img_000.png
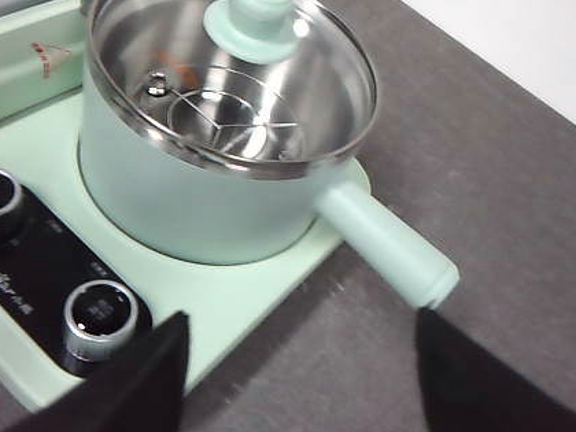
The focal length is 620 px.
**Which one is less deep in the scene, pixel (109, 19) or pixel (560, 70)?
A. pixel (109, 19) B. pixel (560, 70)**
A.

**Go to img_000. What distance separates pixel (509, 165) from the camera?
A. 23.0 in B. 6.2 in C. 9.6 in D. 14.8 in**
A.

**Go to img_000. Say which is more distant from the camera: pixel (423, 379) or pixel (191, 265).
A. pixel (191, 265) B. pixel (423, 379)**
A.

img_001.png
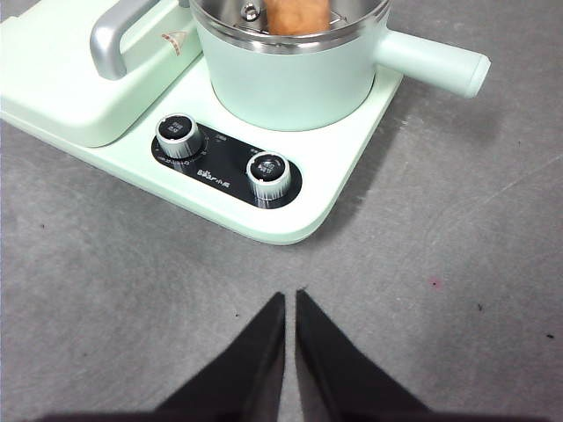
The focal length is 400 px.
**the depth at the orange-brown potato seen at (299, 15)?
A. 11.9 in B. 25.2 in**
A.

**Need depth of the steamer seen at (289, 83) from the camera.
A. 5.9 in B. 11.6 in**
B.

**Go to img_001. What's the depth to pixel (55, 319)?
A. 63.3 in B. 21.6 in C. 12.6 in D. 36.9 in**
C.

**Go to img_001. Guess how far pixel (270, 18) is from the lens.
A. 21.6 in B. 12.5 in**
B.

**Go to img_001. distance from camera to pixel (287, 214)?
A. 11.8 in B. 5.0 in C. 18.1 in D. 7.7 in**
A.

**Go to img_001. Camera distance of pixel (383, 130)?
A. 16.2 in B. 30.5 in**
A.

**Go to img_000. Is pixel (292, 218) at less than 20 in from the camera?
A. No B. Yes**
B.

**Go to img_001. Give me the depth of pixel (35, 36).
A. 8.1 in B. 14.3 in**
B.

